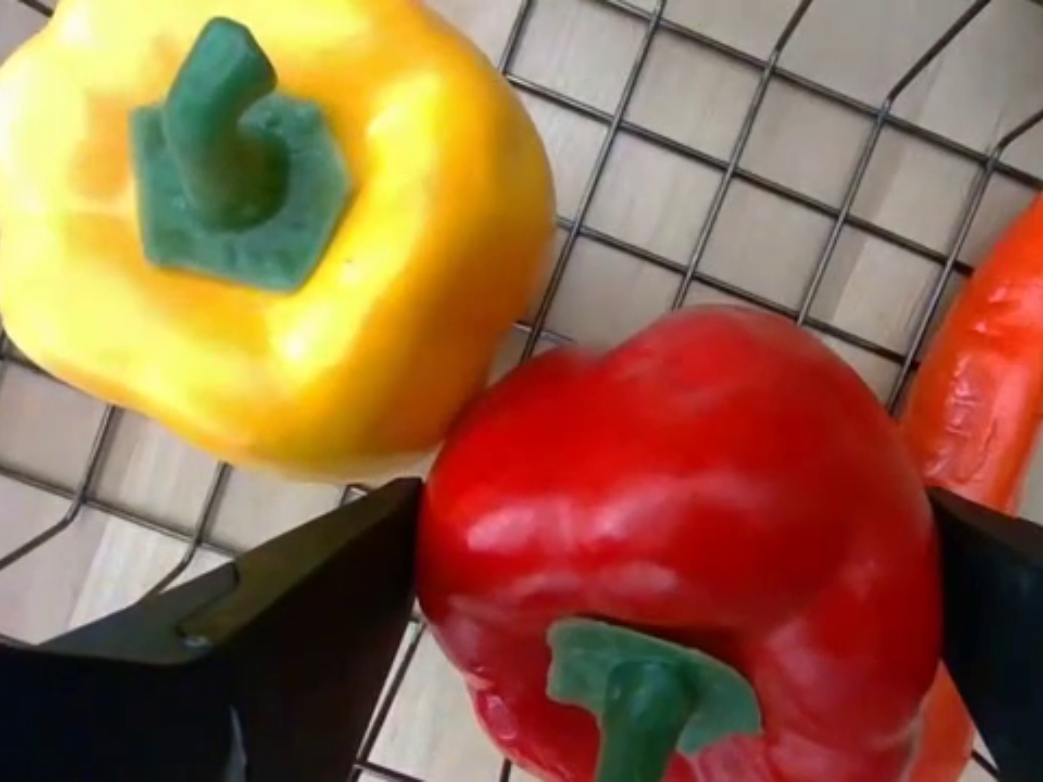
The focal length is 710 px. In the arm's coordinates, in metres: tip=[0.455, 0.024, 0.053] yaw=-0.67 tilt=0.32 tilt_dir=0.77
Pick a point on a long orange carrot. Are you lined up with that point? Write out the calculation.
Long orange carrot: pixel (1002, 346)
Going straight down, the gripper lands at: (649, 521)
Gap right in the picture ≈ 0.079 m
Gap up in the picture ≈ 0.029 m
Picture right, in the arm's axes = (cos(yaw), sin(yaw)) = (cos(-0.67), sin(-0.67)) = (0.784, -0.621)
Picture up, in the arm's axes = (-sin(yaw), cos(yaw)) = (0.621, 0.784)
Move = gap right × picture right + gap up × picture up = 0.079 × (0.784, -0.621) + 0.029 × (0.621, 0.784) = (0.080, -0.026) m
New position = tip + move = (0.455, 0.024) + (0.080, -0.026) = (0.535, -0.002) m
Distance to move = √(0.080² + (-0.026)²) = 0.084 m
Lined up (within 0.02 m)? 0.084 ≥ 0.02, so no
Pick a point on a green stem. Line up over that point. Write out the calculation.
Green stem: pixel (266, 218)
Going straight down, the gripper lands at: (649, 521)
Gap right in the picture ≈ -0.051 m
Gap up in the picture ≈ 0.043 m
Picture right, in the arm's axes = (cos(yaw), sin(yaw)) = (cos(-0.67), sin(-0.67)) = (0.784, -0.621)
Picture up, in the arm's axes = (-sin(yaw), cos(yaw)) = (0.621, 0.784)
Move = gap right × picture right + gap up × picture up = -0.051 × (0.784, -0.621) + 0.043 × (0.621, 0.784) = (-0.013, 0.065) m
New position = tip + move = (0.455, 0.024) + (-0.013, 0.065) = (0.442, 0.089) m
Distance to move = √((-0.013)² + 0.065²) = 0.066 m
Lined up already (within 0.02 m)? 0.066 ≥ 0.02, so no
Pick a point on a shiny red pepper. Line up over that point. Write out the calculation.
Shiny red pepper: pixel (676, 541)
Going straight down, the gripper lands at: (649, 521)
Gap right in the picture ≈ -0.001 m
Gap up in the picture ≈ 0.004 m
Picture right, in the arm's axes = (cos(yaw), sin(yaw)) = (cos(-0.67), sin(-0.67)) = (0.784, -0.621)
Picture up, in the arm's axes = (-sin(yaw), cos(yaw)) = (0.621, 0.784)
Move = gap right × picture right + gap up × picture up = -0.001 × (0.784, -0.621) + 0.004 × (0.621, 0.784) = (0.002, 0.004) m
New position = tip + move = (0.455, 0.024) + (0.002, 0.004) = (0.457, 0.028) m
Distance to move = √(0.002² + 0.004²) = 0.004 m
Lined up already (within 0.02 m)? 0.004 < 0.02, so yes
